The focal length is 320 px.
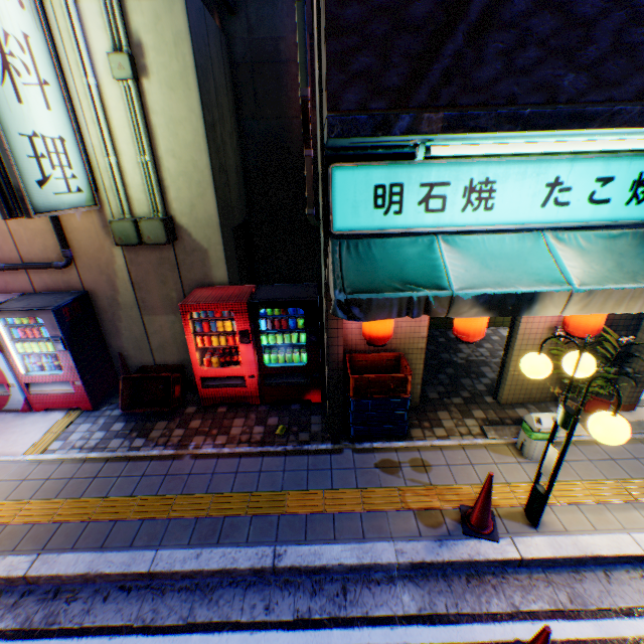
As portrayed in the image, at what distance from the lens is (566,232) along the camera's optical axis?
387cm

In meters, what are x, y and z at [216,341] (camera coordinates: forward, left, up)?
(5.66, 1.85, -0.34)

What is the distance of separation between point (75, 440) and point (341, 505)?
4600mm

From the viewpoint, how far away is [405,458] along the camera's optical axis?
4.85 m

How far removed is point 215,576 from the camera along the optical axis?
3.63m

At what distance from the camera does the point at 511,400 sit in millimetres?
5895

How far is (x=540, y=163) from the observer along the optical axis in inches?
140

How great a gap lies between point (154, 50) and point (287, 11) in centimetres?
337

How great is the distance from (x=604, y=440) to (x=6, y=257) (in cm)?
892

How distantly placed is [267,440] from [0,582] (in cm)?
333

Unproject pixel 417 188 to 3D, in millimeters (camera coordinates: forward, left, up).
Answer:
(3650, -1078, 1511)

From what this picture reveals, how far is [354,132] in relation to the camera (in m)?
2.55

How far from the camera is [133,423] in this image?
5.77 metres

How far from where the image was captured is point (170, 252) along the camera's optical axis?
19.0 ft

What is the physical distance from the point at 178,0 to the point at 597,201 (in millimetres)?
5986

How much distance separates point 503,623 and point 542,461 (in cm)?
165

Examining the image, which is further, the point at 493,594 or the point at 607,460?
the point at 607,460

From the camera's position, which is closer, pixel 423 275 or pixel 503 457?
pixel 423 275

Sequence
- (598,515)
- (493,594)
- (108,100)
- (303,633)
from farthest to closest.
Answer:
(108,100), (598,515), (493,594), (303,633)

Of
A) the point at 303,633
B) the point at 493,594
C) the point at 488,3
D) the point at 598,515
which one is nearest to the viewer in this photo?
the point at 488,3

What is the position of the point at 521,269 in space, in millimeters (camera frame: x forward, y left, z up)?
(3725, -2310, 611)

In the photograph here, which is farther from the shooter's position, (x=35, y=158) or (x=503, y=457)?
(x=503, y=457)

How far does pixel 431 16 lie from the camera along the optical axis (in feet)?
7.37
